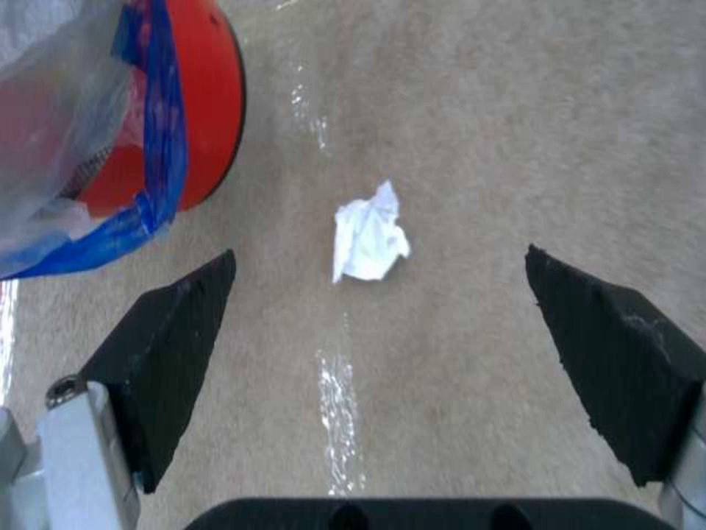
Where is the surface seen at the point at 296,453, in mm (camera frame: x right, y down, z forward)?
(-62, 148, 379)

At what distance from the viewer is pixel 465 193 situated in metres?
0.374

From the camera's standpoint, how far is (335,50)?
0.448 metres

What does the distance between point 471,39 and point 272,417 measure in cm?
38.1

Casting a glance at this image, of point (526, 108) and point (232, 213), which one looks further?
point (232, 213)

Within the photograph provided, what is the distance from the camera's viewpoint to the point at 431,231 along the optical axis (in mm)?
380

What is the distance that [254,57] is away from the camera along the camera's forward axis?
49.2 cm

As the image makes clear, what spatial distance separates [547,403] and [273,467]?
0.276m

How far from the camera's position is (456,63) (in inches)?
15.49

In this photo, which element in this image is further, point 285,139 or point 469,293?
point 285,139

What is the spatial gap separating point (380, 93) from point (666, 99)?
0.273 m

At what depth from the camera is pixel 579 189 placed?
0.334 m

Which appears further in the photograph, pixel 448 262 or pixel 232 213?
pixel 232 213

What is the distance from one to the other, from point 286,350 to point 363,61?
27.3cm

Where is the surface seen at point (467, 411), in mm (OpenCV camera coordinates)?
(105, 101, 333)

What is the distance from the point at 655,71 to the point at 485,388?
26.9 centimetres

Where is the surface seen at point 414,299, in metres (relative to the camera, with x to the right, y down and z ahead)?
(0.062, 0.026, 0.372)

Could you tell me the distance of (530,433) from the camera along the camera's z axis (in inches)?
12.36

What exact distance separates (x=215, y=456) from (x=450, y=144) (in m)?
0.372

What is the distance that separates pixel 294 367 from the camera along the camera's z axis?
15.64 inches

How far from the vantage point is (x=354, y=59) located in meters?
0.437
